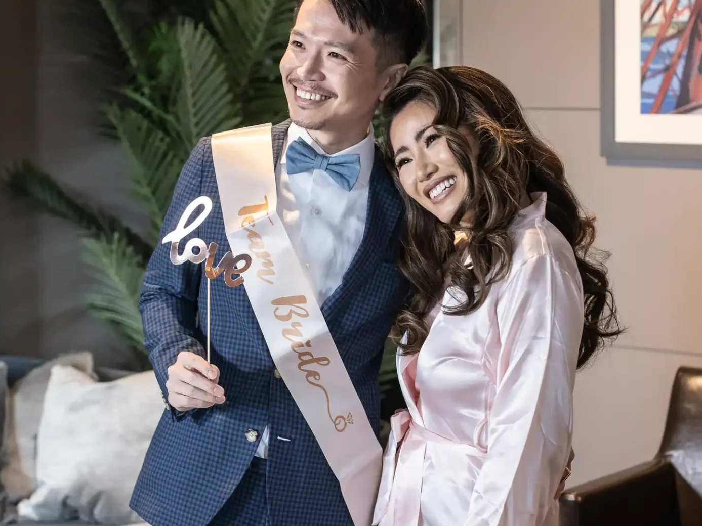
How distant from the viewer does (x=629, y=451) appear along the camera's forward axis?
3.36m

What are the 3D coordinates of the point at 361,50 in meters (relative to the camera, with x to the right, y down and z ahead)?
(0.02, -0.32, 1.68)

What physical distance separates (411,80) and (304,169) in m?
0.22

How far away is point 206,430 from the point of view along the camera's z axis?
1.67 m

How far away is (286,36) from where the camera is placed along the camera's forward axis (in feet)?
11.1

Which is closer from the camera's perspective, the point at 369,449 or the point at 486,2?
the point at 369,449

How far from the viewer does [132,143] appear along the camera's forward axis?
11.2 ft

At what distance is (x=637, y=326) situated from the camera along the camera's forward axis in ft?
10.8

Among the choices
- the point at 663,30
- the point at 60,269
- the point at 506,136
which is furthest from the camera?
the point at 60,269

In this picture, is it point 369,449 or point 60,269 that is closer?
point 369,449

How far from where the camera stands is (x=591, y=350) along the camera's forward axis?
6.08ft

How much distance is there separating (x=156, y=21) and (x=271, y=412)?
2.49 meters

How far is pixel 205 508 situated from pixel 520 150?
71cm

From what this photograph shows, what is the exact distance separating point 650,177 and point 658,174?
3cm

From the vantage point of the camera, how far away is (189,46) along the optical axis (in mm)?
3212

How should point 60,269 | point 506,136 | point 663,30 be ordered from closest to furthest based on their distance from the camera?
point 506,136
point 663,30
point 60,269

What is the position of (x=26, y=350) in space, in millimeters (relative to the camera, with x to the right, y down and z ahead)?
(-1134, 306, 3845)

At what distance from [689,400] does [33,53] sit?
242 centimetres

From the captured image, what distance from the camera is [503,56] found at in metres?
3.47

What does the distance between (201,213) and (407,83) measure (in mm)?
375

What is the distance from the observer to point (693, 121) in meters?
3.12

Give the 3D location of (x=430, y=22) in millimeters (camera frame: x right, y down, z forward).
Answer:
(262, -795, 3642)

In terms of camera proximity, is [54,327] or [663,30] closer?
[663,30]
